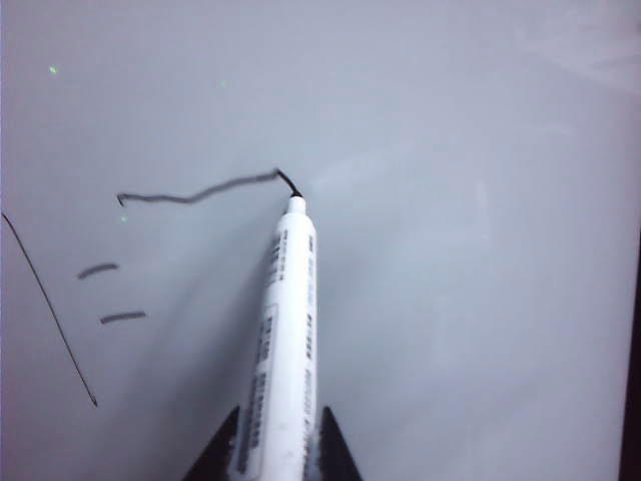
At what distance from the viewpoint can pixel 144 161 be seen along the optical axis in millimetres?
185

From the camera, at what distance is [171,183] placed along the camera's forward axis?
186 millimetres

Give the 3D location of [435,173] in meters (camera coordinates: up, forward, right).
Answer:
(0.023, 0.158, 0.038)

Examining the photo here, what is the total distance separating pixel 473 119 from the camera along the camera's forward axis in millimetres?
147

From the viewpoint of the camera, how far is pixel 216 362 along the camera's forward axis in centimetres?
22.9

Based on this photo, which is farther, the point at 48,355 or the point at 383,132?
the point at 48,355

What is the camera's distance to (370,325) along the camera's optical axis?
195 mm

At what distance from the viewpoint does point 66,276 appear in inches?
8.93

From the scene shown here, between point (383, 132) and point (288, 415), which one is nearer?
point (288, 415)

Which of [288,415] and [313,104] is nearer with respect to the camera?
[288,415]

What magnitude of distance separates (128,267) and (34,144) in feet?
0.213

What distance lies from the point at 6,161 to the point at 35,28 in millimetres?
64

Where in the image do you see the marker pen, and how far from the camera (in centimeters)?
[285,340], 10.4 centimeters

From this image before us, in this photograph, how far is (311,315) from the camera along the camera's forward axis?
11.6 cm

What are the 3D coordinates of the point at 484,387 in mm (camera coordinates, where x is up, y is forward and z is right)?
(-63, 196, 68)

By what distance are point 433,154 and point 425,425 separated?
13.1cm

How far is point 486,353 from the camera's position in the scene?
7.37 inches

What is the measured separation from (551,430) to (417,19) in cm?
17.5
